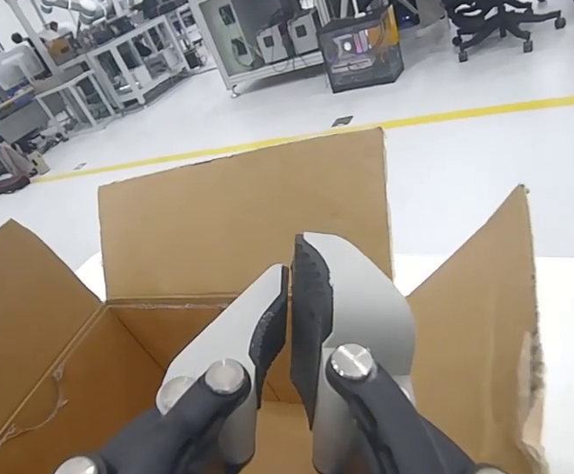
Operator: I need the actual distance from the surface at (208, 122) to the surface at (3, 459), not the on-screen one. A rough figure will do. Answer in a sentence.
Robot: Measured point to point, the surface at (208, 122) and the surface at (3, 459) are 3.3 m apart.
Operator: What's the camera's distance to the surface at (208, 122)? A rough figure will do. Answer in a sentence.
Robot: By my estimate, the surface at (208, 122) is 3.4 m from the camera.
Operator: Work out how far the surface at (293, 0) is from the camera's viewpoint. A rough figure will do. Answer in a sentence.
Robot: The distance from the camera to the surface at (293, 0) is 3.5 m.
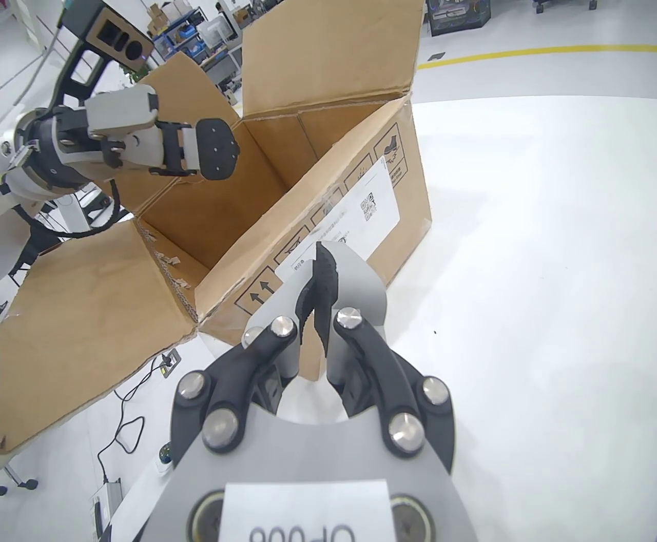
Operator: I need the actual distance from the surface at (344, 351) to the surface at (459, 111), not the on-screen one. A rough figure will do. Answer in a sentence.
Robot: Measured point to point, the surface at (344, 351) and the surface at (459, 111) are 0.5 m apart.
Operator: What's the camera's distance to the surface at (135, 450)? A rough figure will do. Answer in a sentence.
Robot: By my estimate, the surface at (135, 450) is 1.0 m from the camera.
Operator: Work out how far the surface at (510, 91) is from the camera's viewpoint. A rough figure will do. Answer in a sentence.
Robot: The distance from the camera to the surface at (510, 91) is 1.3 m.
